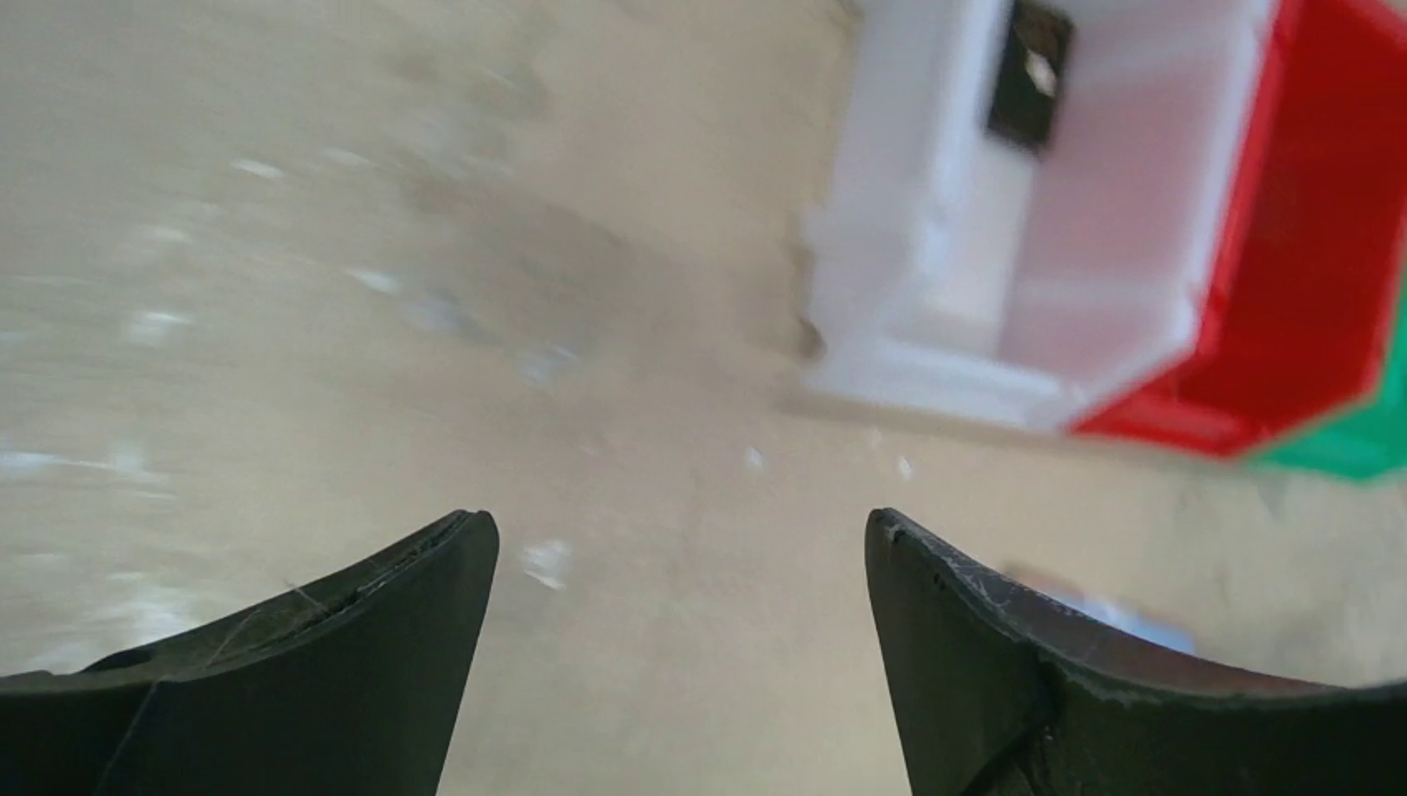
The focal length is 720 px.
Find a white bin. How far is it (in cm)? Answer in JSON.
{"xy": [1012, 266], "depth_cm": 30.7}
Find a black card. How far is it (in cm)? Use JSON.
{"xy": [1037, 67], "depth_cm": 28.8}
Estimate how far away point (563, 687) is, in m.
0.257
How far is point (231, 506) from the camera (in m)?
0.208
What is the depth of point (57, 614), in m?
0.196
